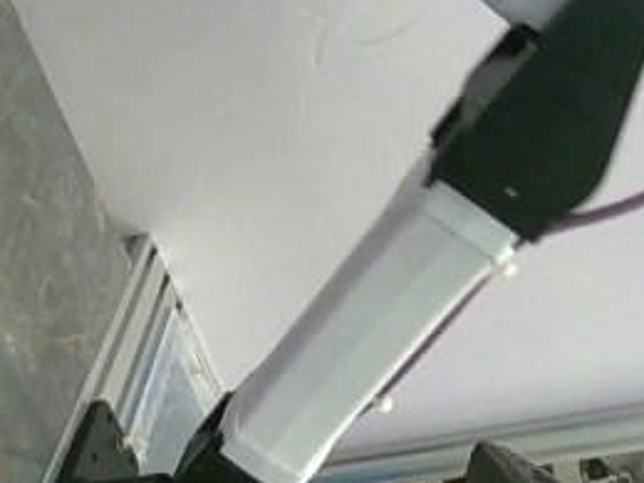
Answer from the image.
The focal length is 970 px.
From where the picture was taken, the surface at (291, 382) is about 51 cm away.
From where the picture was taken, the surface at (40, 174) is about 67 cm away.
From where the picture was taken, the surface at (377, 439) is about 95 cm away.
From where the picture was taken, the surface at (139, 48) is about 75 cm away.
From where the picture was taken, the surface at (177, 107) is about 77 cm away.
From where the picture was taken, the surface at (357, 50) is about 75 cm away.
